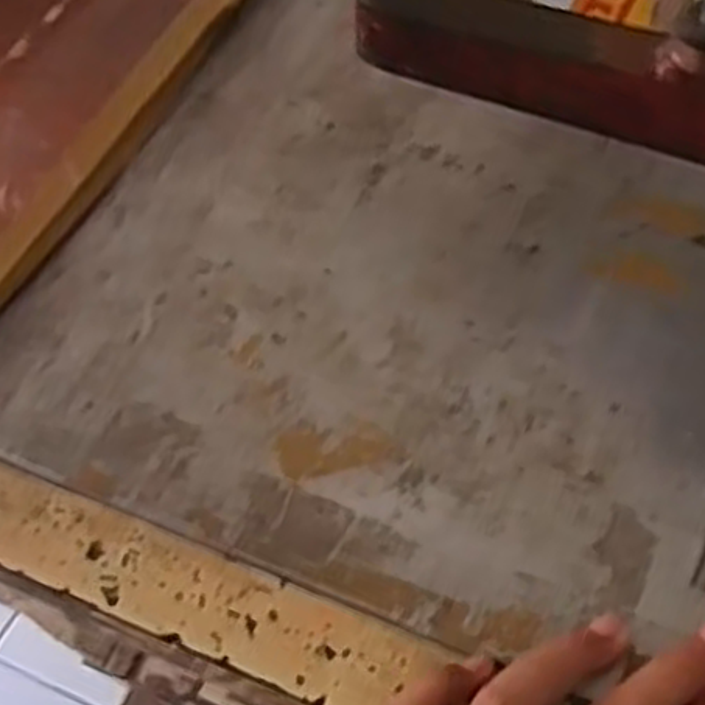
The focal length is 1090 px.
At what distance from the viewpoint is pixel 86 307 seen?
440 mm

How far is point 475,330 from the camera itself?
16.82 inches

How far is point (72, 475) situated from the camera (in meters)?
0.398

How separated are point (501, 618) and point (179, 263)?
197mm

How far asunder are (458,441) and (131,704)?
39.34 inches

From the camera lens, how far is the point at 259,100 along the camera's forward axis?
505 millimetres

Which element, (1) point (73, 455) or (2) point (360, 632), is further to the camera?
(1) point (73, 455)

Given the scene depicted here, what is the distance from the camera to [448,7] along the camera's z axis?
0.406m

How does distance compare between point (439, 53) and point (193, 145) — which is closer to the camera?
point (439, 53)

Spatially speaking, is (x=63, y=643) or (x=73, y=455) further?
(x=63, y=643)

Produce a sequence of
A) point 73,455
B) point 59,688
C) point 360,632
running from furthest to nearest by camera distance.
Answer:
point 59,688, point 73,455, point 360,632

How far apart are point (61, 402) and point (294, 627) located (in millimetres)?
128

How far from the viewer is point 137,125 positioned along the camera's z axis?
0.495m

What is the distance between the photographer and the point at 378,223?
462 millimetres

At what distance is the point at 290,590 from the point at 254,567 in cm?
1.6

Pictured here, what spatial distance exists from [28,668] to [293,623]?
1.038 meters

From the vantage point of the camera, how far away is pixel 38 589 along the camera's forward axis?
38.0 centimetres

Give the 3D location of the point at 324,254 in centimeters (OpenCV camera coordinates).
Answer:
(-1.1, -4.0, 45.3)

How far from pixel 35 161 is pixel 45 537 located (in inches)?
6.74

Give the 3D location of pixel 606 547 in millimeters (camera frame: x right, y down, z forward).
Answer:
(88, 67, 370)

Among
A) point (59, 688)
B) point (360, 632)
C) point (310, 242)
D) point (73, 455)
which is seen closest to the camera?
point (360, 632)

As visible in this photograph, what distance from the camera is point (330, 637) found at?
0.361 m

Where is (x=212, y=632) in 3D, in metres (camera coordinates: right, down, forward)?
(-0.047, 0.094, 0.365)
